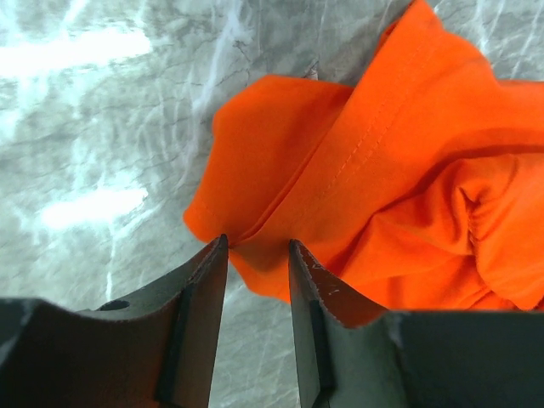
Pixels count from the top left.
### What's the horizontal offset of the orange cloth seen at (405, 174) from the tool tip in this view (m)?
0.066 metres to the right.

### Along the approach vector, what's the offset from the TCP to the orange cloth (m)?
Around 0.025 metres.

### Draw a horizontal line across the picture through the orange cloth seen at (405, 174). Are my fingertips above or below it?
Below.

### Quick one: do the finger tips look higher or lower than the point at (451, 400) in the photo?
Higher.

